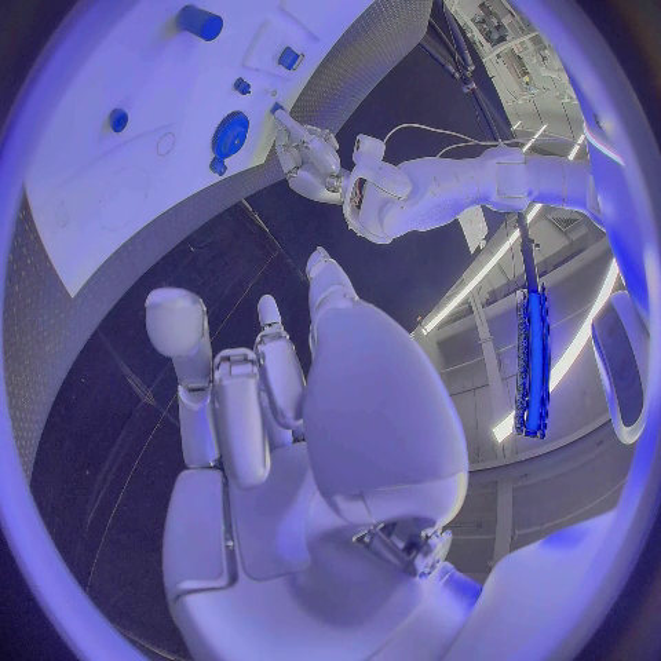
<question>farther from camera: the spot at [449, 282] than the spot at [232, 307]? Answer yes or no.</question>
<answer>yes</answer>
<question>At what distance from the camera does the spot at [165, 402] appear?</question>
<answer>0.562 metres</answer>
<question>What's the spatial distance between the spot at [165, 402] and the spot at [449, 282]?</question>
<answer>1.691 metres</answer>
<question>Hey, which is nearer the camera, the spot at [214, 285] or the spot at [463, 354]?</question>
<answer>the spot at [214, 285]</answer>
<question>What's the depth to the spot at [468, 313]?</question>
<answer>2.477 metres</answer>
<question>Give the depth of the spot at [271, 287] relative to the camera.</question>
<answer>0.963 metres</answer>
